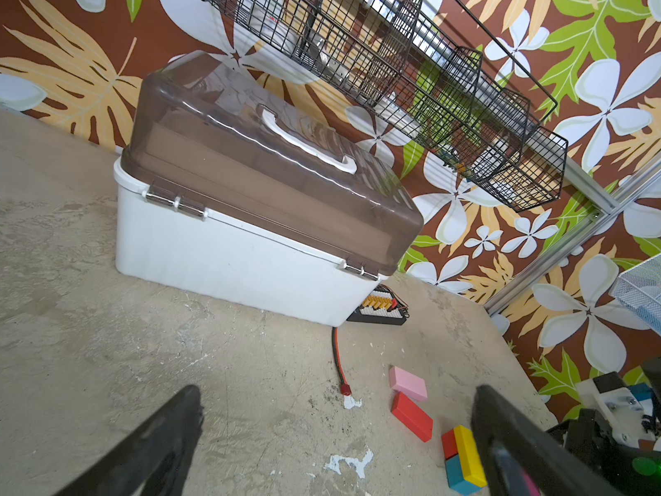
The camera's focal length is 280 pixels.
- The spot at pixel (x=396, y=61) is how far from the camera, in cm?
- It's 45.8 centimeters away.
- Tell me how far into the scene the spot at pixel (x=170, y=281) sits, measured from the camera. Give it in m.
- Roughly 0.342 meters.
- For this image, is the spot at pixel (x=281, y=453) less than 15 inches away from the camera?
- yep
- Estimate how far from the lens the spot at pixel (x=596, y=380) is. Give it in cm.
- Its depth is about 31.9 centimeters.
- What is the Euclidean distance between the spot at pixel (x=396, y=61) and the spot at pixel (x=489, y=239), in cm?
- My estimate is 48.8 centimeters.
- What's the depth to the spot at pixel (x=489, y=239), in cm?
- 72.2 centimeters, roughly.
